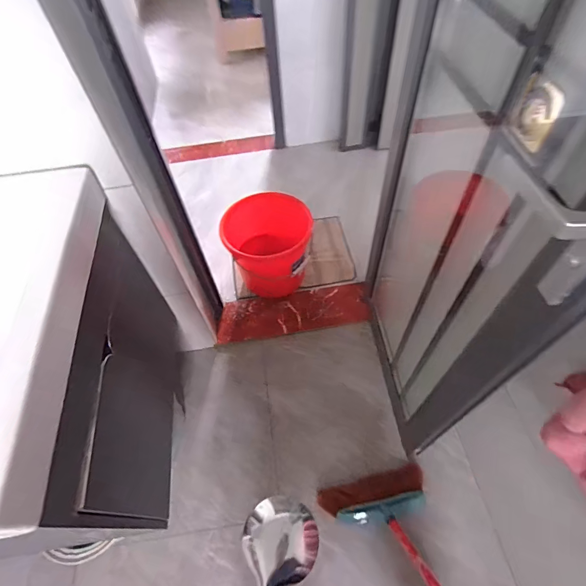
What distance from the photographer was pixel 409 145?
82.1 centimetres

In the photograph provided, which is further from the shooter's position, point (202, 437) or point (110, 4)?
point (110, 4)

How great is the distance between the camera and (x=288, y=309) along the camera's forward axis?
141.5cm

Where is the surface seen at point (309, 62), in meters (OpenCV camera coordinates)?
(0.078, -1.110, 1.722)

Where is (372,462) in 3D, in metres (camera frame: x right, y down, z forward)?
(0.244, 0.519, 1.099)

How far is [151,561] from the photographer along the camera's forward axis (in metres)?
0.99

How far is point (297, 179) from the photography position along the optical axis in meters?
1.87

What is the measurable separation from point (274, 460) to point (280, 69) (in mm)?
1689

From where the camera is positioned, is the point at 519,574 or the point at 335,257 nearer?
the point at 519,574

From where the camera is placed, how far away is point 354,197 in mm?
1611

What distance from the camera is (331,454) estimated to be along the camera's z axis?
1.13 metres

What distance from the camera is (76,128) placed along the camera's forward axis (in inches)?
52.02

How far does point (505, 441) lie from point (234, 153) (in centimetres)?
191.0

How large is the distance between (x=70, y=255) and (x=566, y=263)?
0.67 m

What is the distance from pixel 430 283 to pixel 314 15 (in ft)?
4.74

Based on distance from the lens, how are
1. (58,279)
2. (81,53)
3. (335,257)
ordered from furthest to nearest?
(335,257), (81,53), (58,279)

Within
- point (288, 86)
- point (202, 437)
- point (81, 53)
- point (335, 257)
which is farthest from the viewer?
point (288, 86)

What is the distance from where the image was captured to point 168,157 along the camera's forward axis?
2115 mm

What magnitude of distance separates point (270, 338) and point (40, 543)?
0.85 meters

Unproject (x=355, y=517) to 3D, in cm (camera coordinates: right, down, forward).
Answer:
(17.0, 61.4, 97.8)

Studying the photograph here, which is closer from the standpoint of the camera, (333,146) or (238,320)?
(238,320)

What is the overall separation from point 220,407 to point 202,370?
153mm

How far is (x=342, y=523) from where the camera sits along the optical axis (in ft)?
3.19
